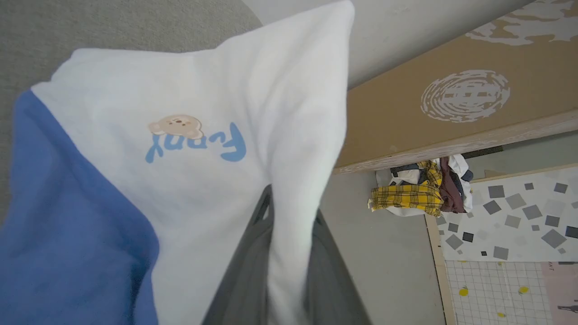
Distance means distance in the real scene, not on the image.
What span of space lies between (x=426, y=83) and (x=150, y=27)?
599 millimetres

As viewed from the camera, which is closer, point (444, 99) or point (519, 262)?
point (444, 99)

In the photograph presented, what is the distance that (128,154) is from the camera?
156 mm

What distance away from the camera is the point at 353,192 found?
110.7cm

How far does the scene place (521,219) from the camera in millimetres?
1300

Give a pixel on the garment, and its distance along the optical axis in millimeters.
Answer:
[181,181], 147 millimeters

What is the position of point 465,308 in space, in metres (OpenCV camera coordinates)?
(1.226, 0.896, 1.499)

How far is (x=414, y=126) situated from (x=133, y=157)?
0.619m

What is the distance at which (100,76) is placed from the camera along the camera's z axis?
15.3 cm

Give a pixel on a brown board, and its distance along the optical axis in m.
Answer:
[452,117], 0.525 m

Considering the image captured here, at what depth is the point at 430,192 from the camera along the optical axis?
99.3cm

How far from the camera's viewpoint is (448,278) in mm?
1591

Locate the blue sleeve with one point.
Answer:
(67, 225)

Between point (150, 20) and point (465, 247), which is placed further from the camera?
point (465, 247)

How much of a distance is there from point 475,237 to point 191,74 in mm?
1939

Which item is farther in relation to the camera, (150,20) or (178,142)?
(150,20)

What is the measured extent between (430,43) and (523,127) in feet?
1.019

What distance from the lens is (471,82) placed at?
1.626ft

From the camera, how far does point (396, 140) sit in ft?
1.994

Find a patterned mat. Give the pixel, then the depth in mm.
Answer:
(510, 217), 1343 mm

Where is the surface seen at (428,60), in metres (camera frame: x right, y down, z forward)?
(0.344, -0.298, 0.543)
